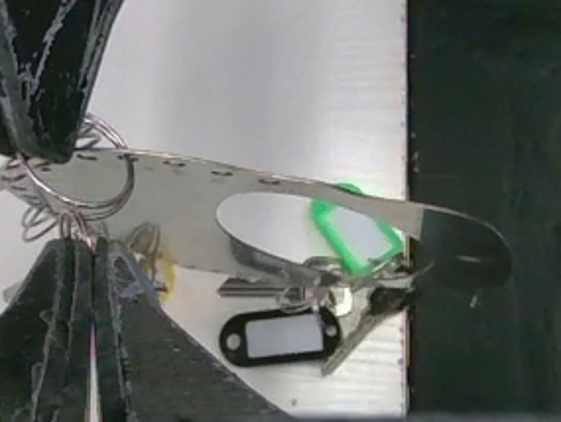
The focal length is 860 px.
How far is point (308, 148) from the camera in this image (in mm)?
373

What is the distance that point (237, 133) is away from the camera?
37.6 cm

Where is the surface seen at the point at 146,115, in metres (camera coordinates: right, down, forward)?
(-0.061, -0.043, 0.382)

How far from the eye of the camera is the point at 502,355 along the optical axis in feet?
1.142

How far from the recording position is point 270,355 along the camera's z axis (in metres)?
0.350

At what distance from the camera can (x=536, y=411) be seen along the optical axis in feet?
1.132

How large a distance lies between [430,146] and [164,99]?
0.115 metres

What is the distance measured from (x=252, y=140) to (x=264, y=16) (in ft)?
0.193

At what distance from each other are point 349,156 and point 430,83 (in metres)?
0.046

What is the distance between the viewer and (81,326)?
0.101 m

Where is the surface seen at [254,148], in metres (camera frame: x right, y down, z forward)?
(-0.012, -0.027, 0.375)

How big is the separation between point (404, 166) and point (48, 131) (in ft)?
0.774

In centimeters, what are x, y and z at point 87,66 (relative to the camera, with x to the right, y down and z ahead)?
(-3.6, -2.7, 15.6)

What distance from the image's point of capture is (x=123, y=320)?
0.336ft

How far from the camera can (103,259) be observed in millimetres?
128

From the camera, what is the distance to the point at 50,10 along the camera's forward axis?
0.146 metres
